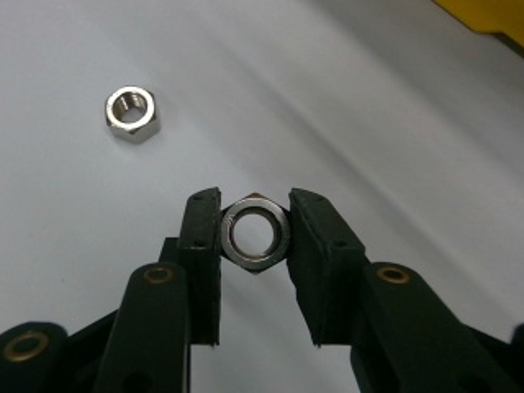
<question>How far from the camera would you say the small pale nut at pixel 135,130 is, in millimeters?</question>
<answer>Looks like 146 millimeters.</answer>
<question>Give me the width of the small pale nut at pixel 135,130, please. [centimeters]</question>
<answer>I'd estimate 2.1 centimeters.</answer>
